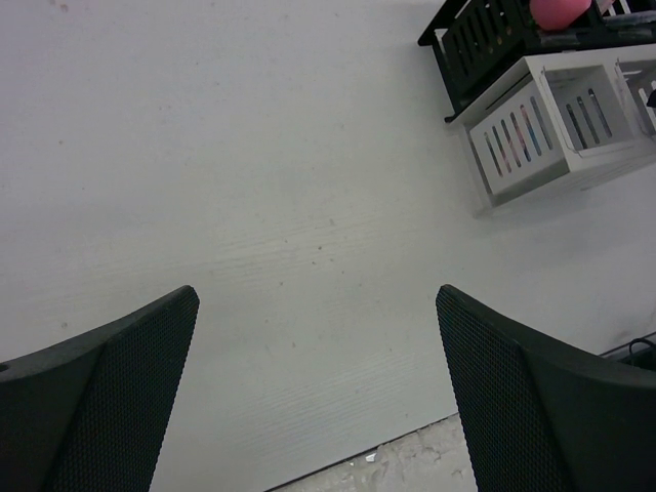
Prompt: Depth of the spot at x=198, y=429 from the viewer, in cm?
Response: Approx. 31.9 cm

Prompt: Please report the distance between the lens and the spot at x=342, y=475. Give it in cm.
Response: Approx. 33.8 cm

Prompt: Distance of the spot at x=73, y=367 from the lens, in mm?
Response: Approx. 81 mm

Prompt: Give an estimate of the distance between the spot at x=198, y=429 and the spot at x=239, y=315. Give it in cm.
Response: Approx. 9.6 cm

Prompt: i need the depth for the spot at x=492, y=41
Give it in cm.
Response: Approx. 37.4 cm

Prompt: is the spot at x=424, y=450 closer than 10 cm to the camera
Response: Nope

